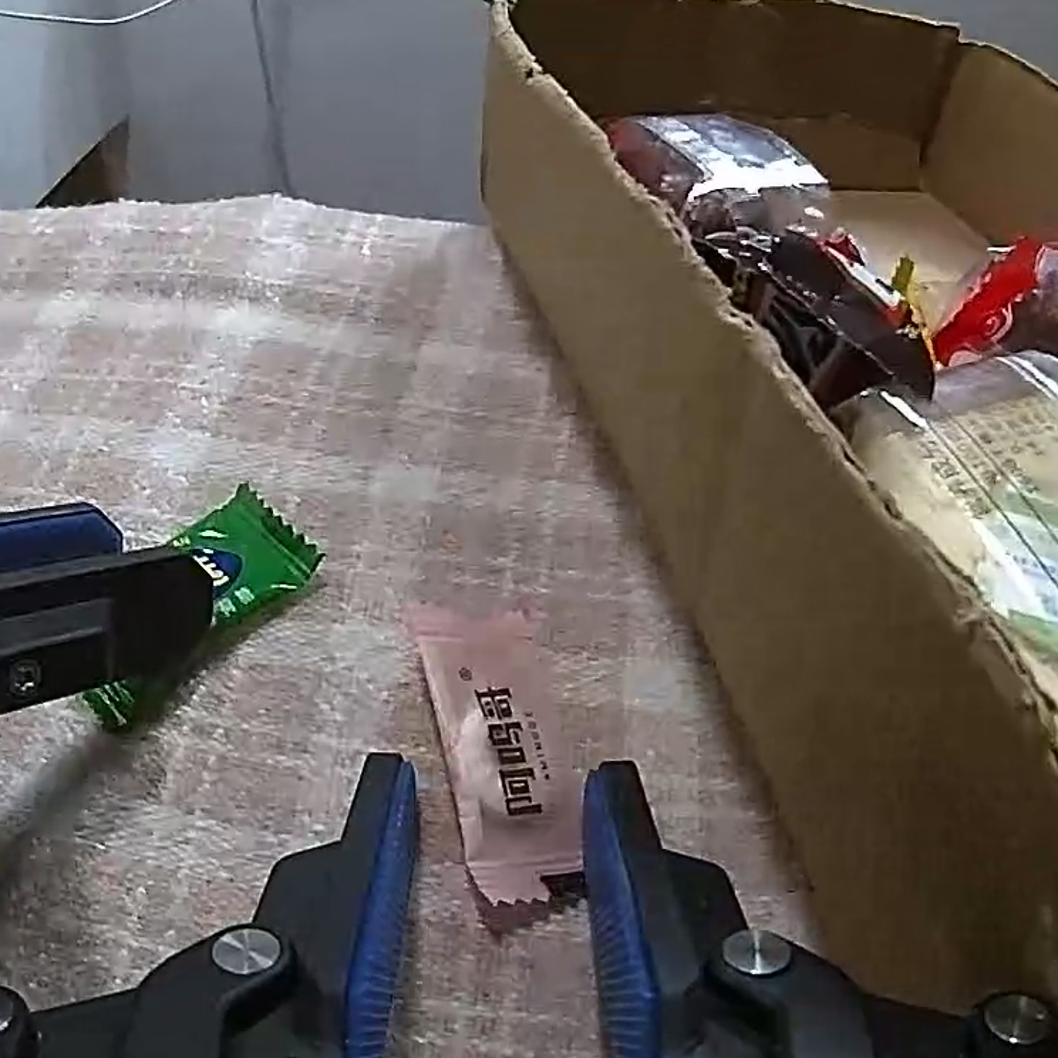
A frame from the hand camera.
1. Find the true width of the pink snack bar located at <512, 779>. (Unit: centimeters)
Approximately 1.7 cm.
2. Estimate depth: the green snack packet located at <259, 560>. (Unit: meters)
Approximately 0.147 m.
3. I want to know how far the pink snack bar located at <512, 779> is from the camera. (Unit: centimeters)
Approximately 12.6 cm.
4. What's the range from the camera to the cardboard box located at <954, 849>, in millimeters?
Approximately 77 mm.
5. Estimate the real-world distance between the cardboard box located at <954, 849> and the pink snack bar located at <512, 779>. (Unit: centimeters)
Approximately 6.6 cm.
